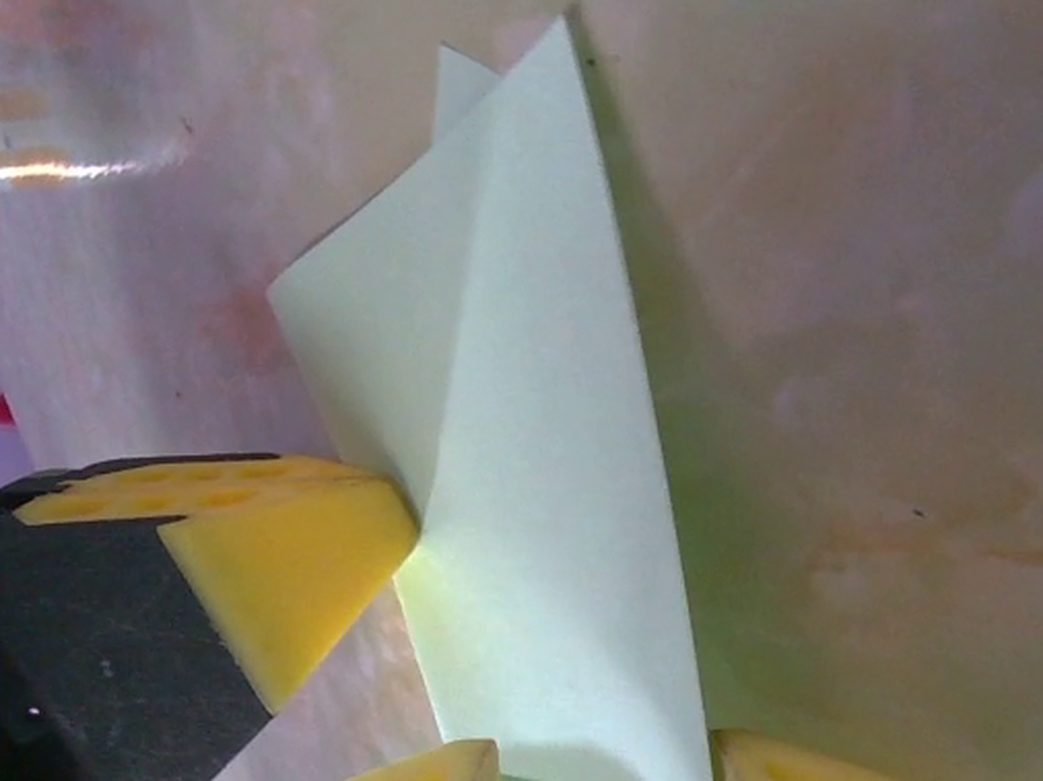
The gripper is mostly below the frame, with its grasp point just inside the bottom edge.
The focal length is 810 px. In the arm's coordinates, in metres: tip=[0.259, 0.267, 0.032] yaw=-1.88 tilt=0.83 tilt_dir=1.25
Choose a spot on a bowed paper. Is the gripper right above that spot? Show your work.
Bowed paper: pixel (541, 477)
Where the gripper would land: (696, 702)
Error right in the picture ≈ -0.029 m
Error up in the picture ≈ 0.022 m
Picture right, in the arm's axes = (cos(yaw), sin(yaw)) = (cos(-1.88), sin(-1.88)) = (-0.304, -0.953)
Picture up, in the arm's axes = (-sin(yaw), cos(yaw)) = (0.953, -0.304)
Move = error right × picture right + error up × picture up = -0.029 × (-0.304, -0.953) + 0.022 × (0.953, -0.304) = (0.030, 0.021) m
Target = tip + move = (0.259, 0.267) + (0.030, 0.021) = (0.289, 0.288) m
Distance to move = √(0.030² + 0.021²) = 0.037 m
Lined up (within 0.02 m)? 0.037 ≥ 0.02, so no
